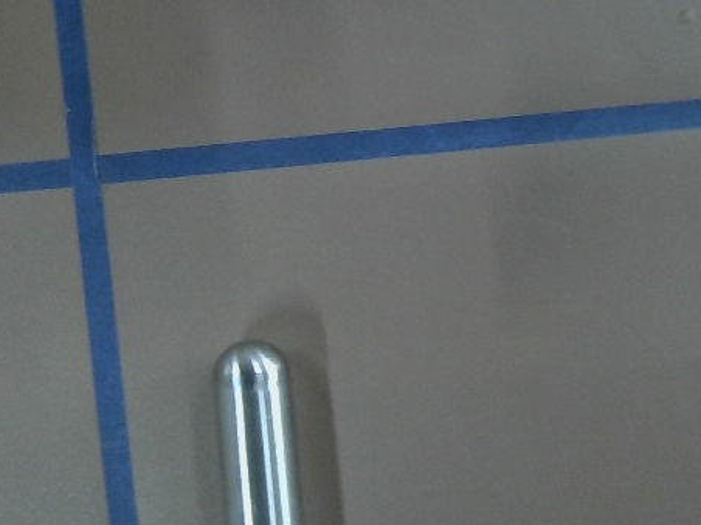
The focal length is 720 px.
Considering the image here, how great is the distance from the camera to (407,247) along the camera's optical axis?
0.686 ft

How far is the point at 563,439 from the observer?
20.9cm

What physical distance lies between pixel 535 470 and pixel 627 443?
0.028m

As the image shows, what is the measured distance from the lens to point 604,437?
0.681 ft

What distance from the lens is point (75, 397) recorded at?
0.220 metres

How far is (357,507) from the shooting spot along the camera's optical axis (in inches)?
8.37

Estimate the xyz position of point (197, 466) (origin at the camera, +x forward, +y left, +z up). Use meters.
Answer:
(0.217, 0.044, -0.060)

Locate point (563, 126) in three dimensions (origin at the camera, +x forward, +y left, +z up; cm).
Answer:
(20.4, -6.2, 3.9)

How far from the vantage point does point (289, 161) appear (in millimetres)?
211

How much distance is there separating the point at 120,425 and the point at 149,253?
2.03 inches

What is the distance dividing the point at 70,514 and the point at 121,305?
0.064 metres

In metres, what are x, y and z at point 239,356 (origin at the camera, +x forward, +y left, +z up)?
(0.213, 0.032, -0.027)

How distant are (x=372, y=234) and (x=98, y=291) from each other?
3.26 inches

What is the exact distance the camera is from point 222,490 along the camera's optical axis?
216 millimetres

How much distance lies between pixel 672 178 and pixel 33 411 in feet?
0.653

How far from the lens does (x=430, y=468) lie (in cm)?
21.1

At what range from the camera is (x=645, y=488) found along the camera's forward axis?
0.681 feet

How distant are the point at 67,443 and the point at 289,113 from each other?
11.7 centimetres
